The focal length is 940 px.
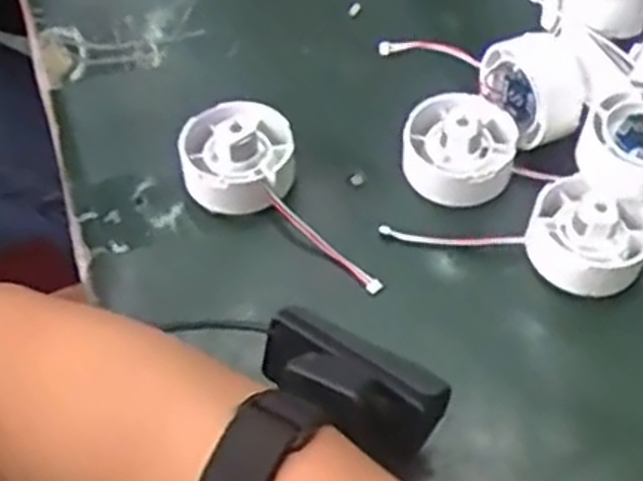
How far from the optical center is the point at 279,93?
54.3 centimetres

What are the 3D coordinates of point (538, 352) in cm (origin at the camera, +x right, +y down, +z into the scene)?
(9.8, 5.1, 42.6)

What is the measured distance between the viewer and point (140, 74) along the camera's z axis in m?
0.54

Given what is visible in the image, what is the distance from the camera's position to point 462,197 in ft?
1.51

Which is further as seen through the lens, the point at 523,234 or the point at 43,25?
the point at 43,25

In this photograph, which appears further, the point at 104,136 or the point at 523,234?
the point at 104,136

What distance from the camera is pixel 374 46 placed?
528 millimetres

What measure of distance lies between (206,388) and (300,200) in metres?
0.17

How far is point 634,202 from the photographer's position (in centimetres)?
43.4

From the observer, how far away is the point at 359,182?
0.47 meters

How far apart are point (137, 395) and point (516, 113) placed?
252 millimetres

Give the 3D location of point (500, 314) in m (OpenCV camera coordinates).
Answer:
(0.082, 0.034, 0.435)

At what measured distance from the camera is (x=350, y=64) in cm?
54.2

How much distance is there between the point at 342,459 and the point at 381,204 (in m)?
0.17

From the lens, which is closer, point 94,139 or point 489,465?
point 489,465

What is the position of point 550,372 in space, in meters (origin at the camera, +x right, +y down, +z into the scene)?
(0.101, 0.058, 0.419)

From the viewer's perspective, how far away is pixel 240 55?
1.773 feet

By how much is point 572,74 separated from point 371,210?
4.69 inches

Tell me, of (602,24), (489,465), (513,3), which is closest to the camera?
(489,465)

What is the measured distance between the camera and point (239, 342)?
1.316 ft

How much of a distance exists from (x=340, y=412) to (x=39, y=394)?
102 millimetres

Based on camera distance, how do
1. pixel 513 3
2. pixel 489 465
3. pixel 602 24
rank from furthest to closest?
pixel 513 3 > pixel 602 24 > pixel 489 465

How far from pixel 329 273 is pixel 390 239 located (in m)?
0.03
